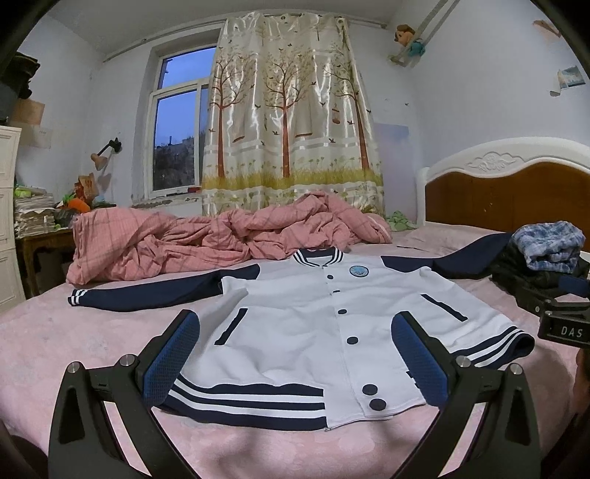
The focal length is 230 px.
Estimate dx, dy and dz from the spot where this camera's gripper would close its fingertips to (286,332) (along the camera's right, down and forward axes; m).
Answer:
(-0.012, 0.112, 0.233)

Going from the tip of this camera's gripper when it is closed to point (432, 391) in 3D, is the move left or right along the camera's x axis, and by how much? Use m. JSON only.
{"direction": "right", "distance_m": 0.052}

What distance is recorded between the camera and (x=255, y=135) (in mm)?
1294

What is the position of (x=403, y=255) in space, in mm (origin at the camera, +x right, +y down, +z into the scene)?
(448, 38, 851)

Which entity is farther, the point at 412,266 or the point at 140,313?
the point at 412,266

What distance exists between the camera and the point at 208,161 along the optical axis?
1309 mm

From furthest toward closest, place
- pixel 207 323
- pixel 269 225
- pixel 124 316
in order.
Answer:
1. pixel 269 225
2. pixel 124 316
3. pixel 207 323

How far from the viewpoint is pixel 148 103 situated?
140.7 cm

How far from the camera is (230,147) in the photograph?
1355 mm

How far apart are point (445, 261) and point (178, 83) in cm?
224.8

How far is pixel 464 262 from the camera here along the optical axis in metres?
0.539

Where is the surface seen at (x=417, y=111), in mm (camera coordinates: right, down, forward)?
(1006, -1086, 1393)

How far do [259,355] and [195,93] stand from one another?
1986 millimetres

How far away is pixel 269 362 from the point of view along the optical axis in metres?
0.276

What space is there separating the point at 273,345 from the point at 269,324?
0.072m

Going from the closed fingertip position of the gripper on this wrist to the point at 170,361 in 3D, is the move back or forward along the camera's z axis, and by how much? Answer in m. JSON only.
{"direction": "back", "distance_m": 0.058}

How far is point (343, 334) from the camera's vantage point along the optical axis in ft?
1.125

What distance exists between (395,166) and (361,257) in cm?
103.7

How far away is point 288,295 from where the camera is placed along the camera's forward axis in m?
0.549

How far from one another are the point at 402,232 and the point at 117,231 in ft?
4.928

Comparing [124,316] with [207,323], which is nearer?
[207,323]

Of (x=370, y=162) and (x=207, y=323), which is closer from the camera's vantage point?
(x=207, y=323)

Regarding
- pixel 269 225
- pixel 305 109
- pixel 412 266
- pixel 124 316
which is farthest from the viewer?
pixel 305 109

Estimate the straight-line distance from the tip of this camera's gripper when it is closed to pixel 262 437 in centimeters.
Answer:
15.3

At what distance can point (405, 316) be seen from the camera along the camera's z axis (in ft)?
0.318

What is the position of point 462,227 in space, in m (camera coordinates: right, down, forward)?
(0.803, -0.087, 0.861)

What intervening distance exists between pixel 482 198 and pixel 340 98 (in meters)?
1.073
